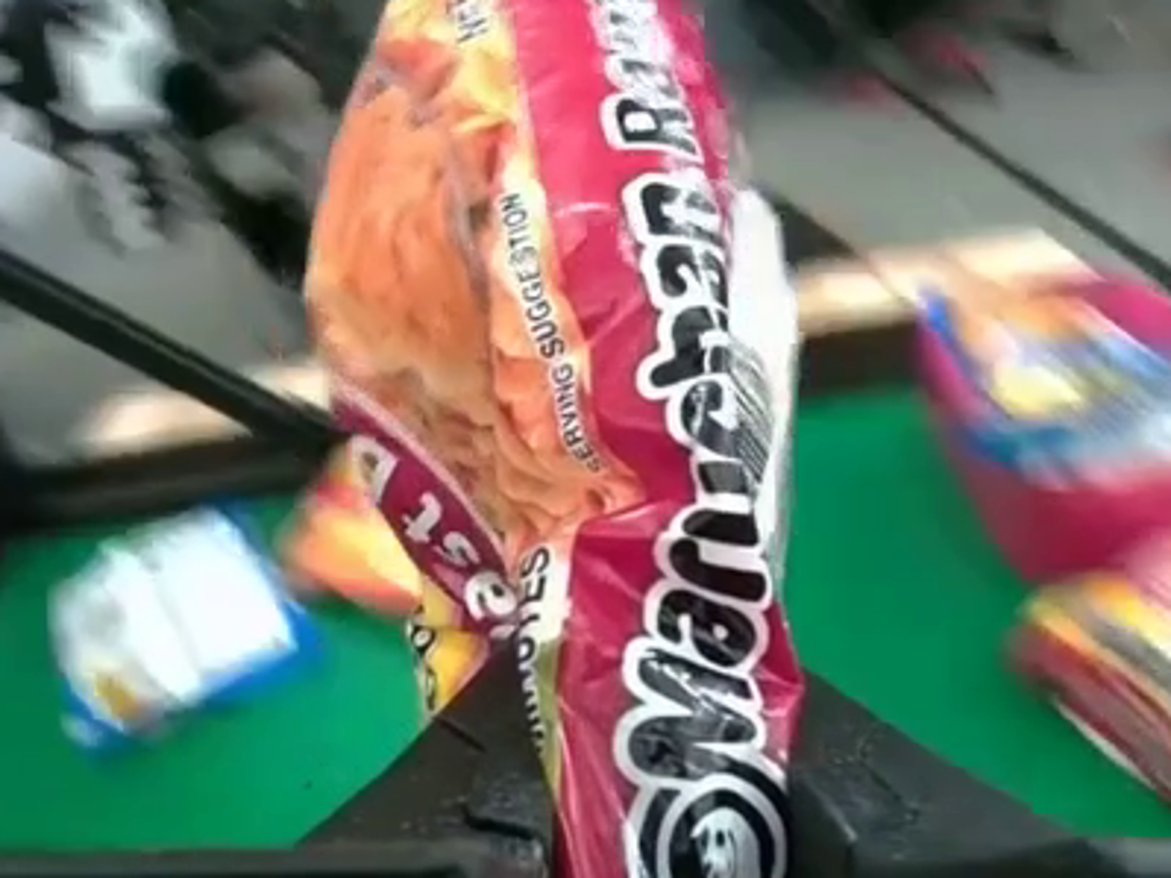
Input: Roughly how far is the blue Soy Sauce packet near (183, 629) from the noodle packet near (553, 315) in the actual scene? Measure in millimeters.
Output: 443mm
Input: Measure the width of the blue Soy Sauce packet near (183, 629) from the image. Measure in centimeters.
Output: 11.5cm
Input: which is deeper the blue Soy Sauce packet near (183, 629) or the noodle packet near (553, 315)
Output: the blue Soy Sauce packet
